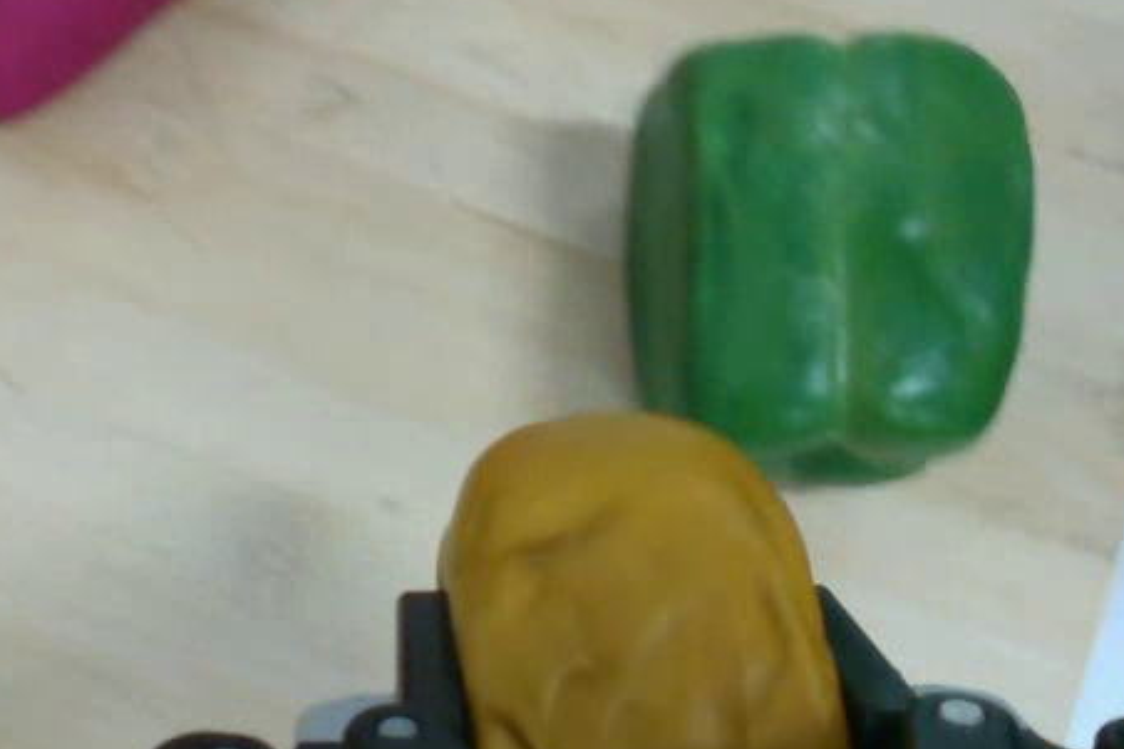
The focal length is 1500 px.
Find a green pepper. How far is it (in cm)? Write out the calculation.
Position in the image: (829, 197)
Opposite edges: (828, 40), (828, 479)
Size in the image = 479 - 40 = 439 px
True size ≈ 8.0 cm
Distance = focal length * true size / size in the image = 1500 * 8.0 / 439 = 27.3 cm
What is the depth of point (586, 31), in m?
0.328
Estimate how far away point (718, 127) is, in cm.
26.5
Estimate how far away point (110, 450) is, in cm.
29.9
